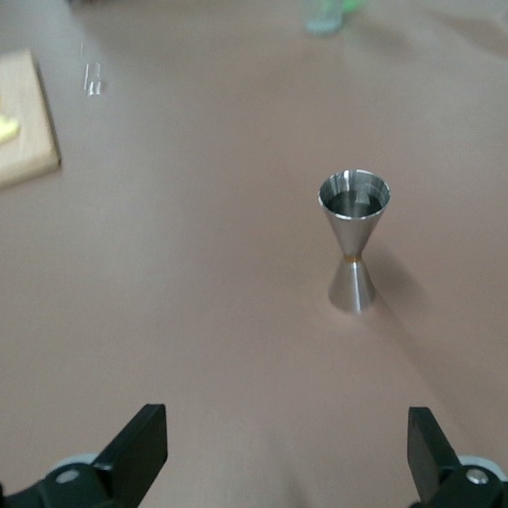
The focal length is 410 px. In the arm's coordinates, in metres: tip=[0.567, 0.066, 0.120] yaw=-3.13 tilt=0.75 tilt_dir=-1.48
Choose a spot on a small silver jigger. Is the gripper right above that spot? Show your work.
Small silver jigger: at (351, 196)
Where the gripper would land: (315, 474)
Error right in the picture ≈ 0.036 m
Error up in the picture ≈ 0.167 m
Picture right, in the arm's axes = (cos(yaw), sin(yaw)) = (cos(-3.13), sin(-3.13)) = (-1.000, -0.012)
Picture up, in the arm's axes = (-sin(yaw), cos(yaw)) = (0.012, -1.000)
Move = error right × picture right + error up × picture up = 0.036 × (-1.000, -0.012) + 0.167 × (0.012, -1.000) = (-0.034, -0.167) m
Target = tip + move = (0.567, 0.066) + (-0.034, -0.167) = (0.533, -0.101) m
Distance to move = √((-0.034)² + (-0.167)²) = 0.170 m
Lined up (within 0.02 m)? 0.170 ≥ 0.02, so no
